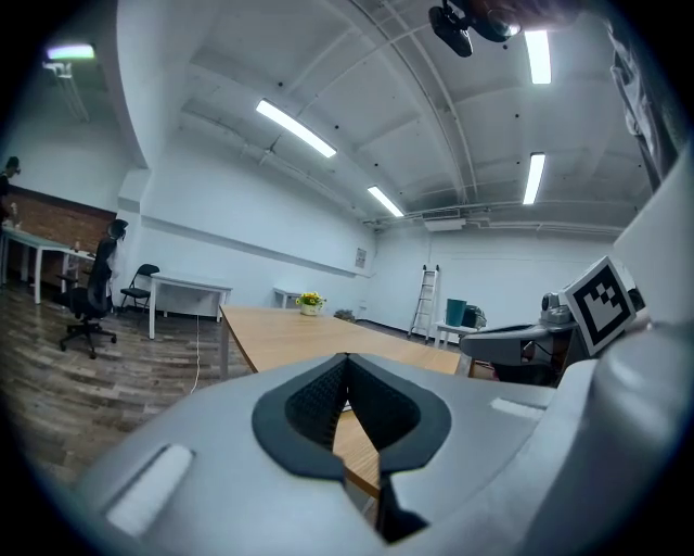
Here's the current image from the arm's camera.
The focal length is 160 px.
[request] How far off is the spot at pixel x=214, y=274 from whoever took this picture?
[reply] Maybe 7.7 feet.
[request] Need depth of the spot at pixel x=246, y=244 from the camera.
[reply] Roughly 8.8 feet.
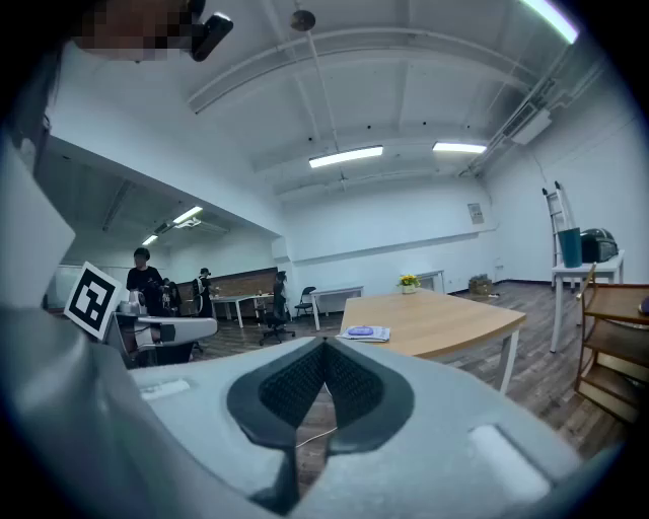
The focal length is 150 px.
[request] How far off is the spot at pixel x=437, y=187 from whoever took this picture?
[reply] Maybe 10.4 feet.
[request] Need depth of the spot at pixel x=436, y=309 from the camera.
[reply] Roughly 2.4 feet.
